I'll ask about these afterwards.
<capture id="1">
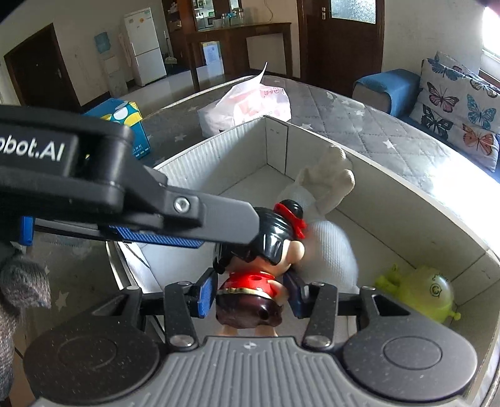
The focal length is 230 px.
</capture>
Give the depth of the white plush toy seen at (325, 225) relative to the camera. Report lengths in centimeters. 15.8 cm.
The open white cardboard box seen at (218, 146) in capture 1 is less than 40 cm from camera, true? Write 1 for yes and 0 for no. 1
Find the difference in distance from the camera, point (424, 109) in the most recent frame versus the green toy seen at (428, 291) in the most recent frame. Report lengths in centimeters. 82.1 cm.
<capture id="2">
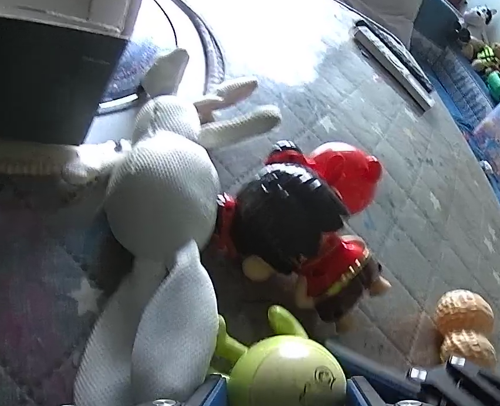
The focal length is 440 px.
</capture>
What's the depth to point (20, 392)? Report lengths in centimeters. 13.4 cm.
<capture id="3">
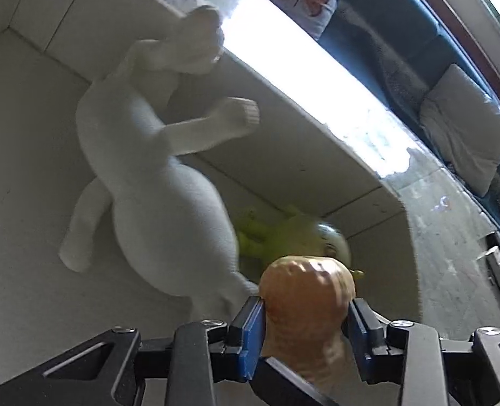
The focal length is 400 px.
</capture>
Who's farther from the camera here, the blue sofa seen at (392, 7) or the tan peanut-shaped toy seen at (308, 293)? The blue sofa.
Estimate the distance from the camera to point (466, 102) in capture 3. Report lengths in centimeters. 171.4 cm.
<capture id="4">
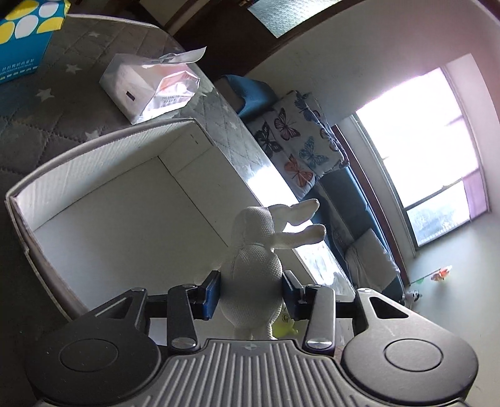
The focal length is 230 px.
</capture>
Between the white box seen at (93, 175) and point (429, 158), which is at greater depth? Point (429, 158).
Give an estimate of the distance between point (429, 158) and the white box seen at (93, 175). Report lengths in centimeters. 303.6 cm.
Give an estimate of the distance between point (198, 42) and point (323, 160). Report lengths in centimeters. 169.6 cm.
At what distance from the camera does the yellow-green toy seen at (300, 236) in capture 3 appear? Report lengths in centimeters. 21.5 cm.
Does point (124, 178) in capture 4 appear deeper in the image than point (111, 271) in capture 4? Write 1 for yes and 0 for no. 1
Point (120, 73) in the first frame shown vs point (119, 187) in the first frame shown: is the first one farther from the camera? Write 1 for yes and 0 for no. 1
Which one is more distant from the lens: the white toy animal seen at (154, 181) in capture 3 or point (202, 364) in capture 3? The white toy animal seen at (154, 181) in capture 3.
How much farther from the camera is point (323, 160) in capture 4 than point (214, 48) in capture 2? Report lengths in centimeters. 115.5 cm.
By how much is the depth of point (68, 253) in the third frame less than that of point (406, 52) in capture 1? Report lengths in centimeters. 91.5 cm.
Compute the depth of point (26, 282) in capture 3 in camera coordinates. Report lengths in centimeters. 14.5 cm.
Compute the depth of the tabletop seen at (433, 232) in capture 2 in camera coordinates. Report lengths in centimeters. 38.0 cm.
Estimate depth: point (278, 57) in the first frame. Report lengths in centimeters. 208.3 cm.
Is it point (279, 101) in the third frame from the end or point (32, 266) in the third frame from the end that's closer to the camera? Point (32, 266) in the third frame from the end.
